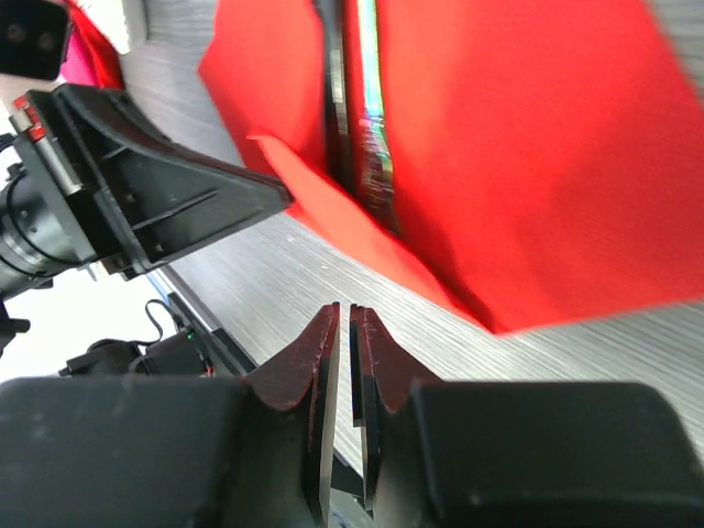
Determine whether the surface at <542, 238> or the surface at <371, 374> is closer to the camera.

the surface at <371, 374>

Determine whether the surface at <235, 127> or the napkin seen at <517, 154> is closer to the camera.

the napkin seen at <517, 154>

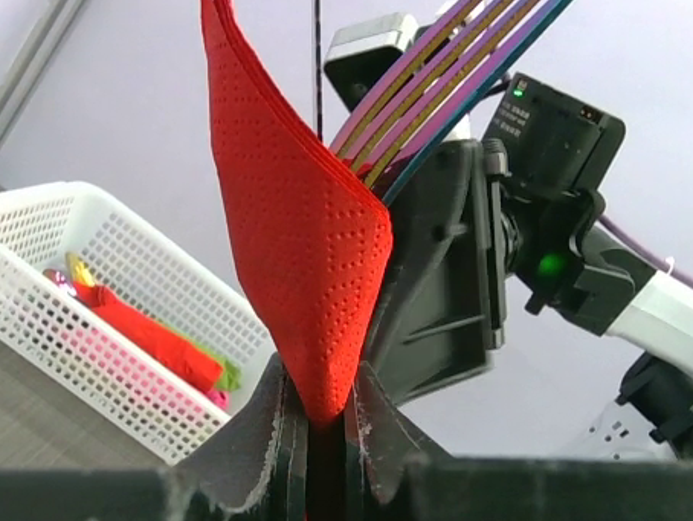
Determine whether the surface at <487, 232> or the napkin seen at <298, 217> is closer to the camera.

the napkin seen at <298, 217>

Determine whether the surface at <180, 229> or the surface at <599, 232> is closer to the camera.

the surface at <599, 232>

